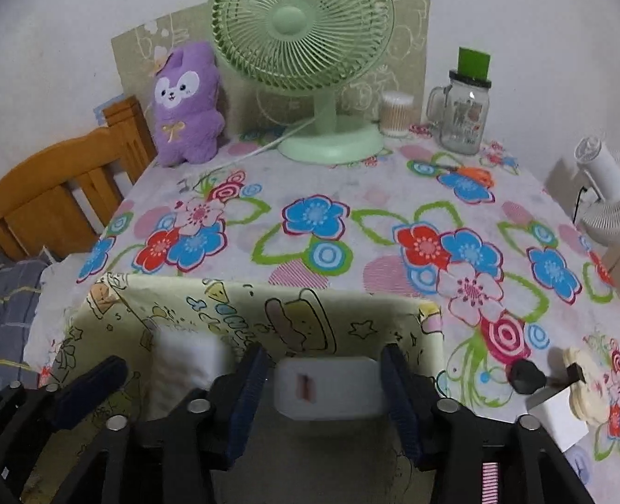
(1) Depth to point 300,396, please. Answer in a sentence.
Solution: The range from the camera to point 300,396 is 0.089 meters.
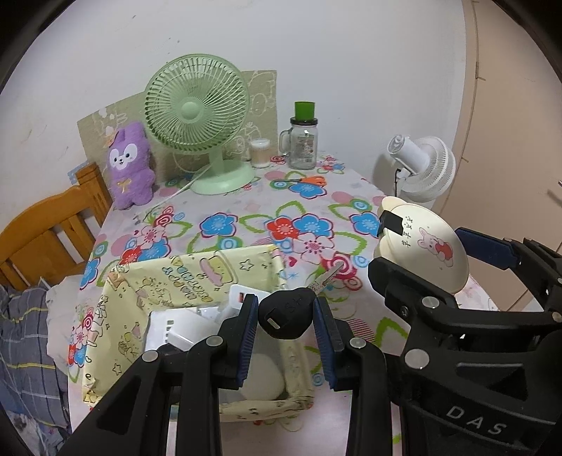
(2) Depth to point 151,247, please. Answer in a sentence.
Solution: The range from the camera to point 151,247 is 0.356 meters.
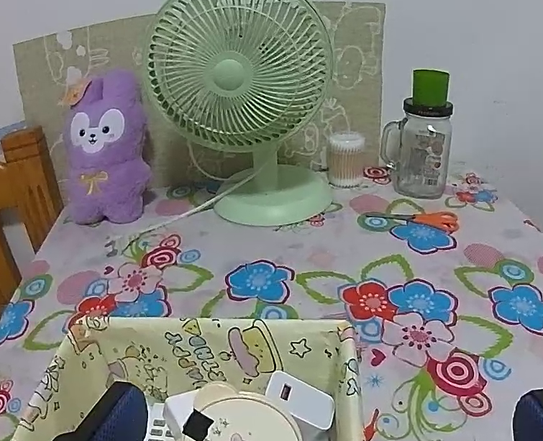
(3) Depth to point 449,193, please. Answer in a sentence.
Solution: The range from the camera to point 449,193 is 0.647 meters.
